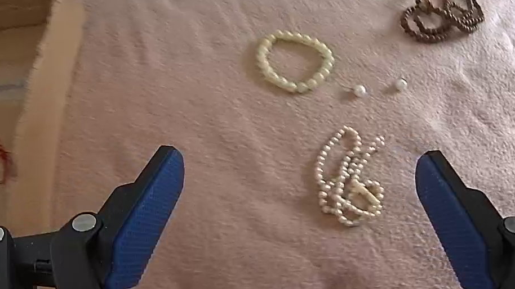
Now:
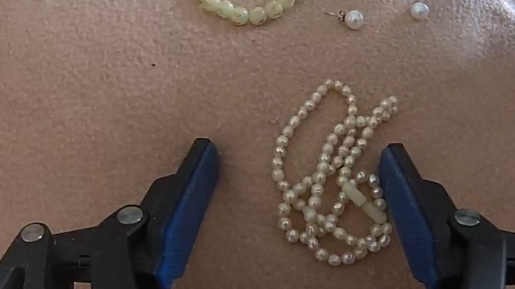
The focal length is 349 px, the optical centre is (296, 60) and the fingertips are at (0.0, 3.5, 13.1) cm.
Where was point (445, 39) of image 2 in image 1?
[417, 102]
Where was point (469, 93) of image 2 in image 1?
[430, 136]
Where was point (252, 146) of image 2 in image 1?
[304, 161]
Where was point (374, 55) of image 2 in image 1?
[371, 113]
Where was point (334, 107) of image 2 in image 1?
[348, 141]
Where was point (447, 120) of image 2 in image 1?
[415, 151]
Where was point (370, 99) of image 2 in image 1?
[368, 138]
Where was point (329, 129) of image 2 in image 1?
[345, 153]
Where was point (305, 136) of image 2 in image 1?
[332, 157]
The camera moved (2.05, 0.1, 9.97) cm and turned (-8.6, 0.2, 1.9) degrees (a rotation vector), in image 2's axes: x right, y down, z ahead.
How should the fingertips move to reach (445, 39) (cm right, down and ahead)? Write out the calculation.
Same point in image 1: (417, 102)
Lens distortion: small
With the camera's turn undone = (417, 102) rotated by (8.6, -0.2, -1.9) degrees = (415, 45)
Parallax in x = 415 - 445 = -30 px
Pixels from centre = 415 - 296 = 119 px
Depth = (focal length * move right - pixels from centre * move ahead) / parallax = (349 * 2.05 - 119 * 9.97) / (-30) = (715.45 - 1186.43) / (-30) = -470.98 / (-30) = 15.7 cm
Right of the camera ≈ 7.2 cm
Down from the camera ≈ -1.0 cm
From the fingertips = (right, down, depth) - fingertips = (7.2, -1.0, 15.7) - (0.0, 3.5, 13.1) = (7.2, -4.5, 2.6) cm
Between the fingers? no
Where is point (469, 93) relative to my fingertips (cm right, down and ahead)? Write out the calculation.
Same point in image 1: (430, 136)
Lens distortion: significant, but it mostly cancels in the depth
With the camera's turn undone = (430, 136) rotated by (8.6, -0.2, -1.9) degrees = (427, 78)
Parallax in x = 427 - 469 = -42 px
Pixels from centre = 427 - 296 = 131 px
Depth = (focal length * move right - pixels from centre * move ahead) / parallax = (349 * 2.05 - 131 * 9.97) / (-42) = (715.45 - 1306.07) / (-42) = -590.62 / (-42) = 14.1 cm
Right of the camera ≈ 7.7 cm
Down from the camera ≈ 1.5 cm
From the fingertips = (right, down, depth) - fingertips = (7.7, 1.5, 14.1) - (0.0, 3.5, 13.1) = (7.7, -2.0, 1.0) cm
Between the fingers? no
